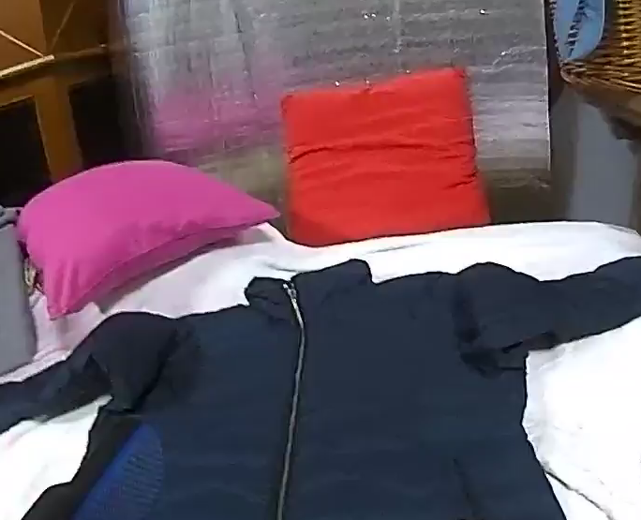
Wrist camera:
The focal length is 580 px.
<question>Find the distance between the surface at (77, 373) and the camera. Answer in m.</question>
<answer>0.624 meters</answer>
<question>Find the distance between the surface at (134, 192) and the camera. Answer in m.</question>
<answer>0.898 meters</answer>
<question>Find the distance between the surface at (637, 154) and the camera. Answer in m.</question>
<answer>1.228 meters</answer>
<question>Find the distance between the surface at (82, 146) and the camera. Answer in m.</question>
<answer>1.210 meters</answer>
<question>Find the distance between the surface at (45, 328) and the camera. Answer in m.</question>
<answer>0.927 meters</answer>
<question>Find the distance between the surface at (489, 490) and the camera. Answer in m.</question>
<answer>0.443 meters</answer>
